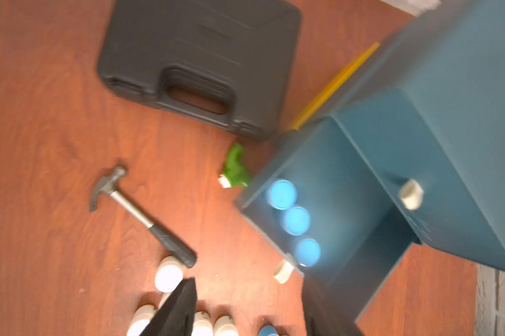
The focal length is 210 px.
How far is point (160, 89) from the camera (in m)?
0.273
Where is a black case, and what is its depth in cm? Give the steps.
Pixel: (202, 33)
Opposite edges: (112, 14), (289, 70)
Apparent span = sqrt((289 - 112)^2 + (70 - 14)^2) = 186 px
Real span: about 22.8 cm
Depth = focal length * real span / apparent span = 210 * 22.8 / 186 = 25.7 cm
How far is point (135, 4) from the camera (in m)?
0.255
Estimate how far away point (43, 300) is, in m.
0.275
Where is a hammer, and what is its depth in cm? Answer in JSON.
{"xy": [105, 186], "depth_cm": 28.3}
